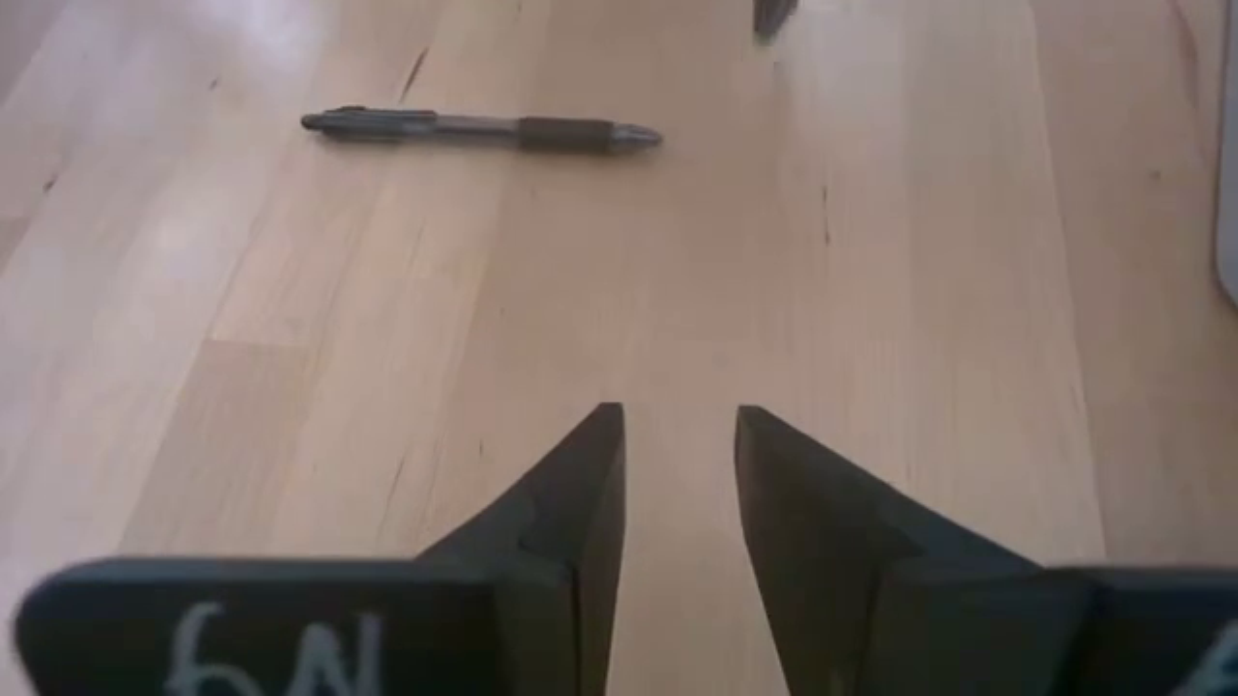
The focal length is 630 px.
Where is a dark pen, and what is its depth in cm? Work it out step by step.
Pixel: (351, 122)
Edges: (302, 120), (659, 140)
Span in the image = √((659 − 302)² + (140 − 120)²) = 358 px
Real span ≈ 14.0 cm
Distance = focal length × real span / span in the image = 630 × 14.0 / 358 = 24.6 cm
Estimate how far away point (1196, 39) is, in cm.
22.4
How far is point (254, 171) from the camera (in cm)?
24.4
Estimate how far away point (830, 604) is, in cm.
6.9
